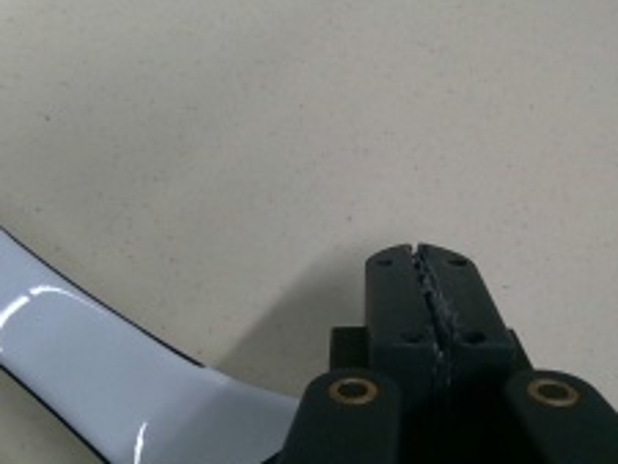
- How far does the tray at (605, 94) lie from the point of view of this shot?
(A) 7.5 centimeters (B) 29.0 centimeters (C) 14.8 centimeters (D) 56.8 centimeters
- C
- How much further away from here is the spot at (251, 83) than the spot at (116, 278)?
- 2.1 centimeters
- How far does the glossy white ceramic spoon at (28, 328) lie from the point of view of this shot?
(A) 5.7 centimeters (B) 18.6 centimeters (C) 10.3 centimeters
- C
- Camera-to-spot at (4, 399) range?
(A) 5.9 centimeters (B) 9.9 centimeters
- B
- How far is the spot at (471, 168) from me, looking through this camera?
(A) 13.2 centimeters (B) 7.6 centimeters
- A
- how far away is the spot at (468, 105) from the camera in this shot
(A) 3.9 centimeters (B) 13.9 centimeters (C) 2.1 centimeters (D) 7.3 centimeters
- B
